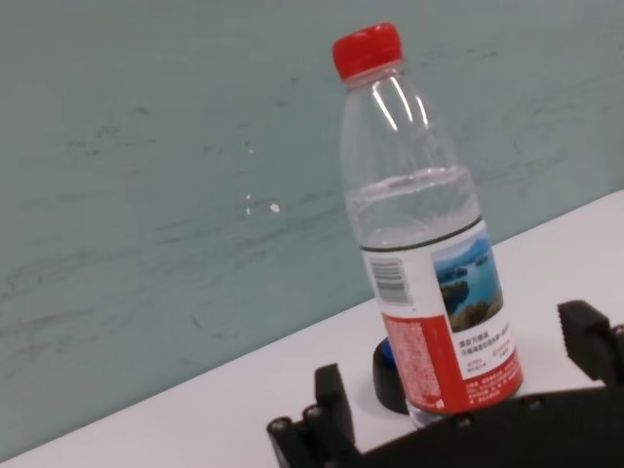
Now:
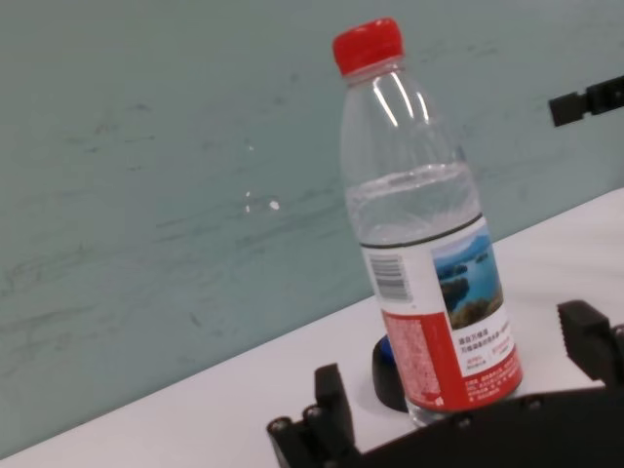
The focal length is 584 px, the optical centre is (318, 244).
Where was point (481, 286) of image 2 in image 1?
[481, 289]
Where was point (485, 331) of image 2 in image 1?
[485, 334]
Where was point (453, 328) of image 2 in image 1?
[454, 330]
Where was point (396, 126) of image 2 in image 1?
[395, 130]
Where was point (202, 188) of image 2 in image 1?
[203, 191]
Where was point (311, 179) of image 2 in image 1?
[311, 182]
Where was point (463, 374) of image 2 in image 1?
[464, 377]
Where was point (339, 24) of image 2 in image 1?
[339, 28]
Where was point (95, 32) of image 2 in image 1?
[96, 36]
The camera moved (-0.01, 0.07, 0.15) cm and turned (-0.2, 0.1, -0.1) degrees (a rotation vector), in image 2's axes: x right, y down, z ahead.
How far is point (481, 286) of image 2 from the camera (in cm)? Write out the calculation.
Match in image 1: (481, 289)
Lens distortion: small
With the camera's turn undone = (481, 289) rotated by (0.2, -0.1, 0.1) degrees = (480, 287)
Disparity in x = 480 - 481 = -1 px, too small to triangulate
Depth: about 28.2 cm
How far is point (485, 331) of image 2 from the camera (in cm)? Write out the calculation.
Match in image 1: (485, 334)
Lens distortion: small
With the camera's turn undone = (485, 334) rotated by (0.2, -0.1, 0.1) degrees = (484, 332)
Disparity in x = 484 - 485 = -1 px, too small to triangulate
Depth: about 28.5 cm
